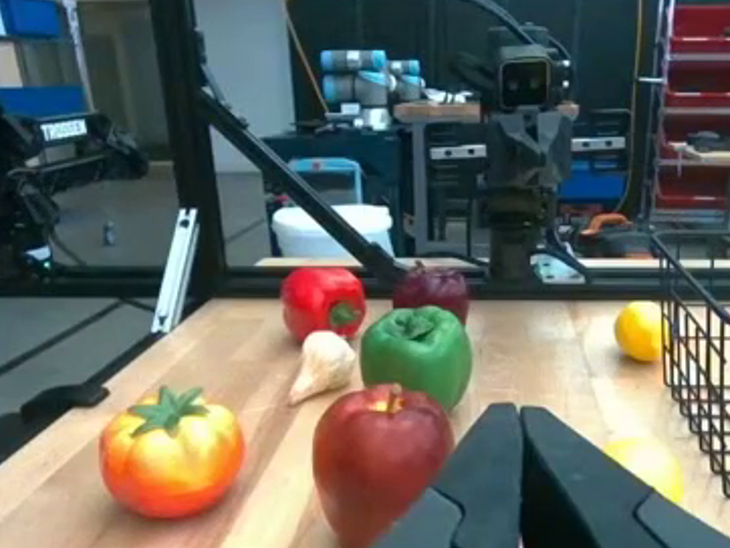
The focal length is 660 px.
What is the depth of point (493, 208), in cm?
72.4
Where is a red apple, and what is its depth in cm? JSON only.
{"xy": [384, 434], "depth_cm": 32.3}
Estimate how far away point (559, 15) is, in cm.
395.3
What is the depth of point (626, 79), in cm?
397.2
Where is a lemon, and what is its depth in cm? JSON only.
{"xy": [662, 468], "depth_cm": 35.0}
